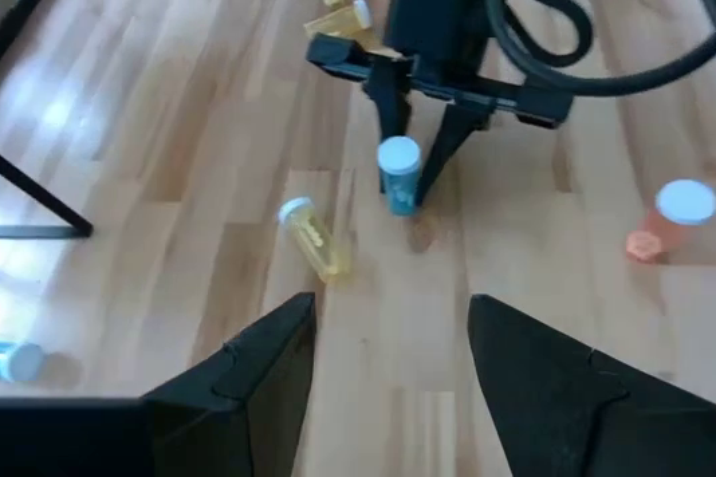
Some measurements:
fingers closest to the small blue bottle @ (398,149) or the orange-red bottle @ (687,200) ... The small blue bottle.
